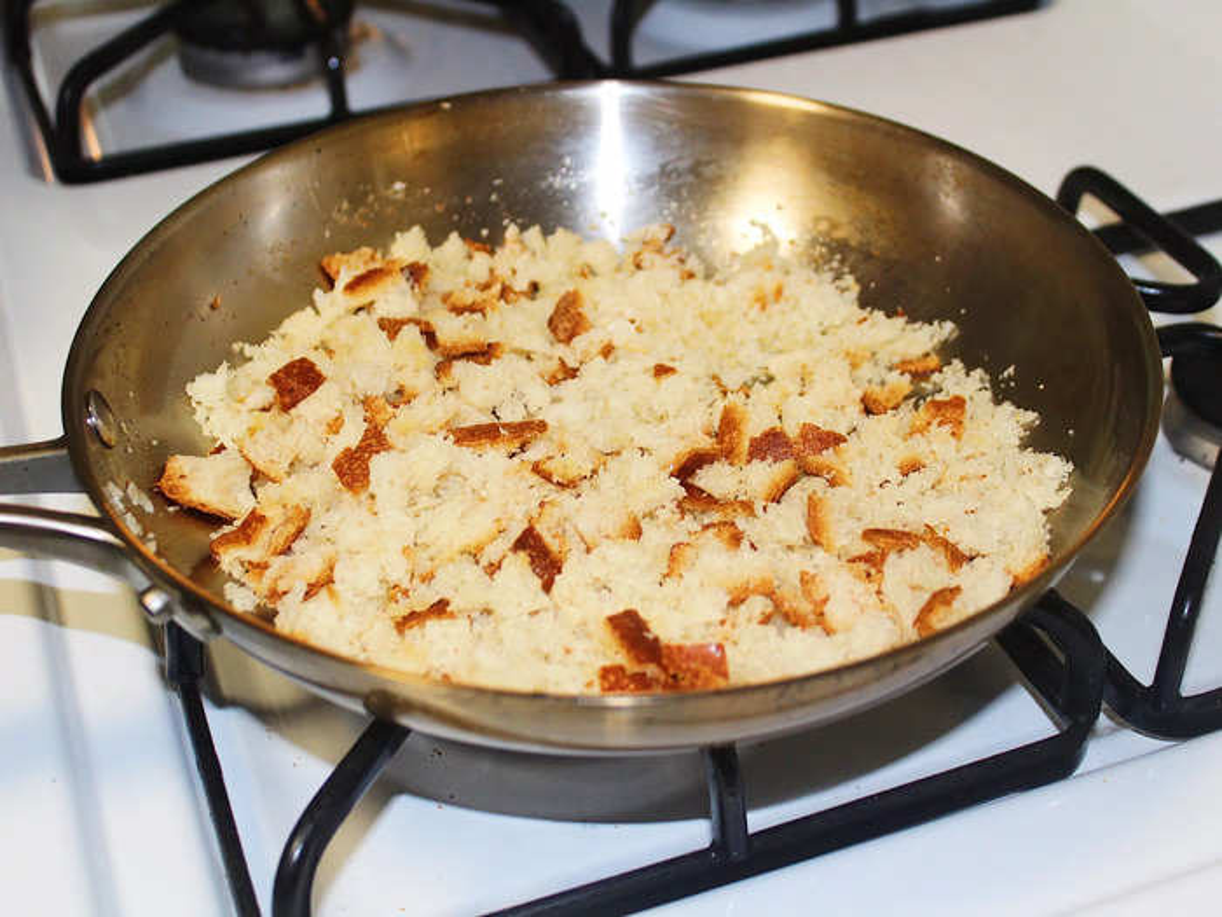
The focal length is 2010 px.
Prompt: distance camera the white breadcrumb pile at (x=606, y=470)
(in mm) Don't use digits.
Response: five hundred forty-nine millimetres

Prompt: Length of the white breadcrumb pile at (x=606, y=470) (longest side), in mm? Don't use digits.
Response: two hundred forty-two millimetres

